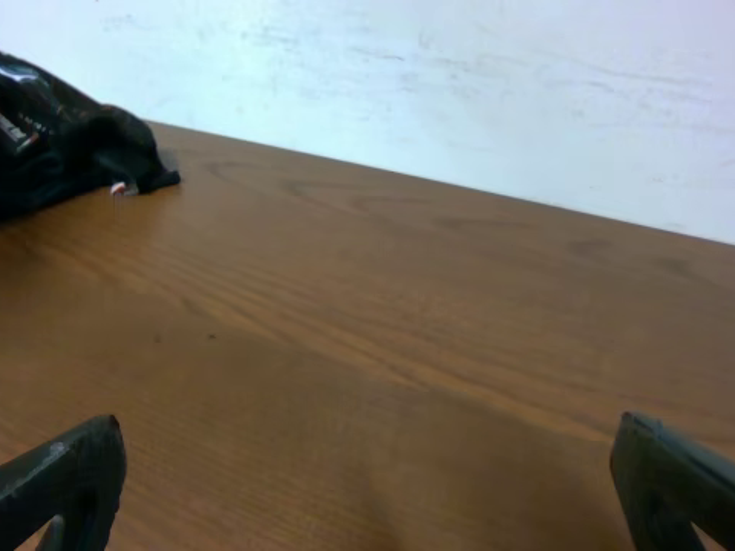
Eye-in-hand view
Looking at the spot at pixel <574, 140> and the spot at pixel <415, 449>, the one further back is the spot at pixel <574, 140>.
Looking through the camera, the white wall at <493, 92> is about 55 centimetres away.
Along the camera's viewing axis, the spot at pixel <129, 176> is 53 centimetres out.
